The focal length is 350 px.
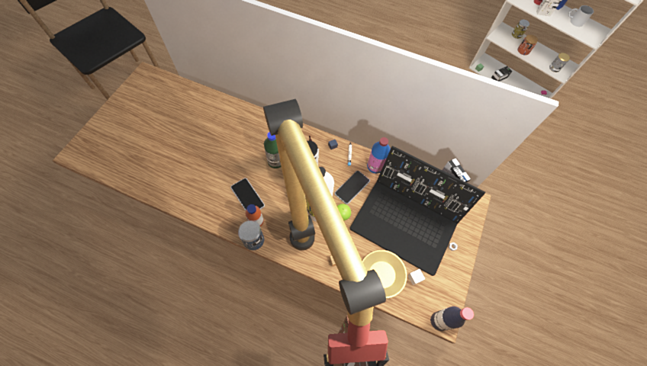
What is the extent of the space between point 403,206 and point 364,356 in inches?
25.59

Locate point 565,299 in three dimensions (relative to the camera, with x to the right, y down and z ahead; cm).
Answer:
(140.6, 67.5, 205.0)

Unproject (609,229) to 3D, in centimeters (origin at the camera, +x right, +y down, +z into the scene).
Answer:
(182.1, 29.9, 225.1)

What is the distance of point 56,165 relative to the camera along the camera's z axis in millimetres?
2313

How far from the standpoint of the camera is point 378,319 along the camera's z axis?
1967 millimetres

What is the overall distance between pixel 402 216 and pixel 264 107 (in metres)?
0.737

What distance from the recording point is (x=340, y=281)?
0.685 meters

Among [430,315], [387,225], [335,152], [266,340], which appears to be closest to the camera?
[430,315]

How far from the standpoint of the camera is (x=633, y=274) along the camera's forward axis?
6.981 feet

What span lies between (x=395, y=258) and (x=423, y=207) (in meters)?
0.234

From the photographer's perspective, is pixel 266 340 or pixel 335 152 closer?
pixel 335 152

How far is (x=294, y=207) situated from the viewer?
3.353 ft

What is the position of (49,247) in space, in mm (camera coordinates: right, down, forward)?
(-1609, 379, 2077)

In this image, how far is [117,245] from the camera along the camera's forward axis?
2.095m

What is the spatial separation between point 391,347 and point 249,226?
1.218 metres

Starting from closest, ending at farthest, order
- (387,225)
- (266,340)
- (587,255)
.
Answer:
(387,225) → (266,340) → (587,255)

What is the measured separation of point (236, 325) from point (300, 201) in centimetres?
124.2

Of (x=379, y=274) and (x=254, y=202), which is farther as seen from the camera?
(x=254, y=202)

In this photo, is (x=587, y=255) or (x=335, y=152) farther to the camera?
(x=587, y=255)

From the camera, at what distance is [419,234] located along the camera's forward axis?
1270 millimetres

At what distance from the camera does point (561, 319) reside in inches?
78.70

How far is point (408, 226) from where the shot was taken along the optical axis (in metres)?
1.281

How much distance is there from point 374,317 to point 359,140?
996 mm
